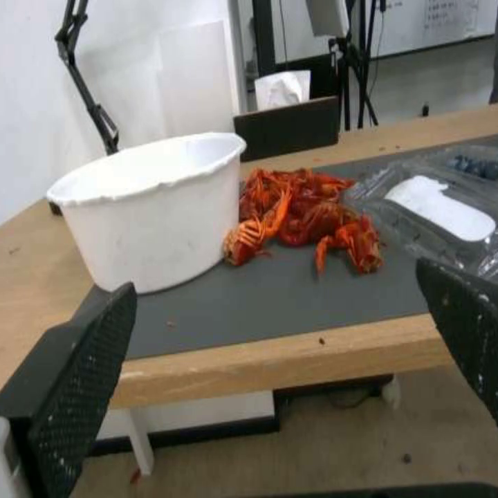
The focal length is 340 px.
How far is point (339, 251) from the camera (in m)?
0.366
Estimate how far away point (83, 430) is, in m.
0.081
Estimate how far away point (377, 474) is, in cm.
100.3
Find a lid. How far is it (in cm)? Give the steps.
Location: (443, 208)
Endpoints: (400, 182), (492, 232)
Size in the image = √((492 − 400)² + (232 − 182)²) = 105 px
True size ≈ 11.6 cm
Distance = focal length × true size / size in the image = 340 × 11.6 / 105 = 37.6 cm
